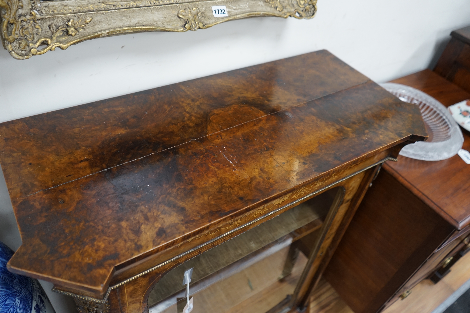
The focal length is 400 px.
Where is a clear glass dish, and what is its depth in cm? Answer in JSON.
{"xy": [433, 123], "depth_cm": 146.4}
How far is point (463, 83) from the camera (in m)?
1.749
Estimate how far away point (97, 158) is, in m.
0.895
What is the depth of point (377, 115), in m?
1.118
